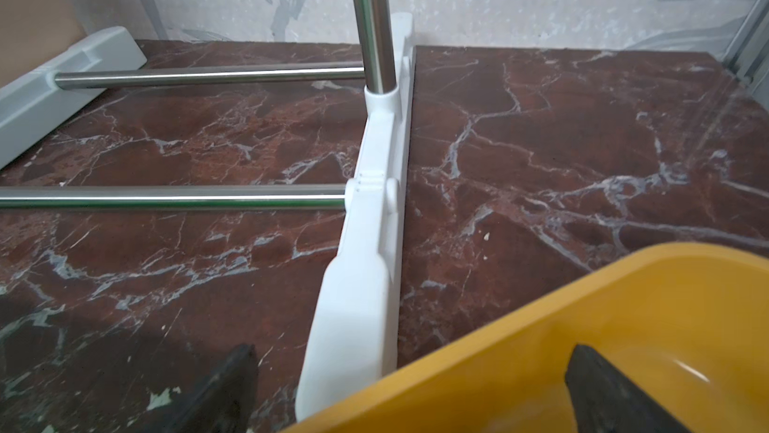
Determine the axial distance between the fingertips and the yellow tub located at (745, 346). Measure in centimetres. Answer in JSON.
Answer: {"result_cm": 2.5}
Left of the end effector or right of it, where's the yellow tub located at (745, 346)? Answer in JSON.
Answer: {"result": "right"}
